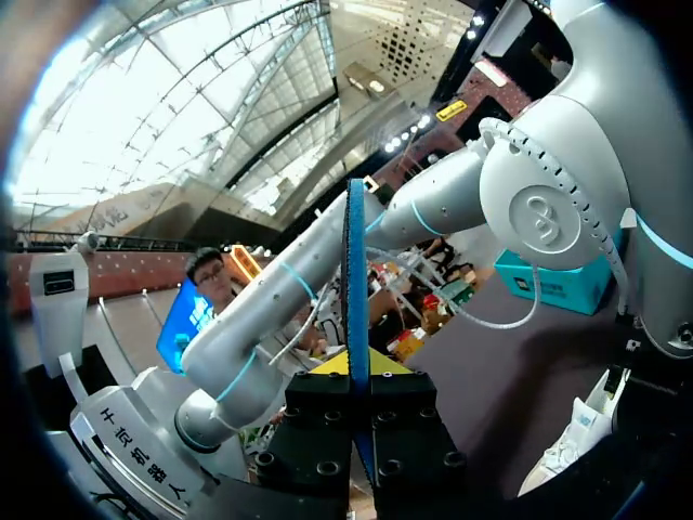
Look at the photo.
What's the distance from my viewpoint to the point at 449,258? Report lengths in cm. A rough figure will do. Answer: about 288 centimetres
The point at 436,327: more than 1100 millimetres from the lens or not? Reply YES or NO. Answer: YES
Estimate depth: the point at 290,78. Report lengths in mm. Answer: about 3703 millimetres
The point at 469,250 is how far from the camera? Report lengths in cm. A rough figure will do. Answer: about 343 centimetres
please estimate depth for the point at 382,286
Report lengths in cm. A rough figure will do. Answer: about 274 centimetres
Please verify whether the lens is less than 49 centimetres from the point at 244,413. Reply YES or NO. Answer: YES
